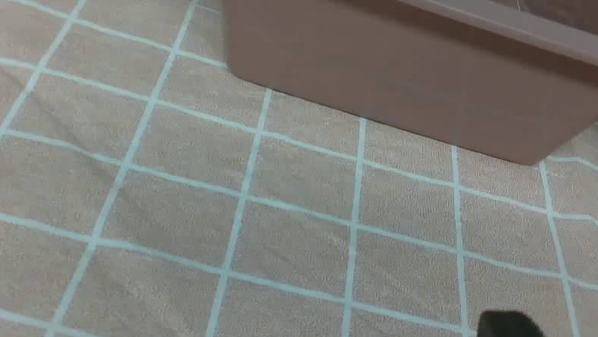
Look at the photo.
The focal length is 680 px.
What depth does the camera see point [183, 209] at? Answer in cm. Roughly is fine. Around 25 cm.
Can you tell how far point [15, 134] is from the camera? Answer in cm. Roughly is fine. Around 25 cm.
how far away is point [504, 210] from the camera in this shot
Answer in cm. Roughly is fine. It's 30 cm away.
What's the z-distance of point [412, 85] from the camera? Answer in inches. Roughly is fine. 11 in from the camera.
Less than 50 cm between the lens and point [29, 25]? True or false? true
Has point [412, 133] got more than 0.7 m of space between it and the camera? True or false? false
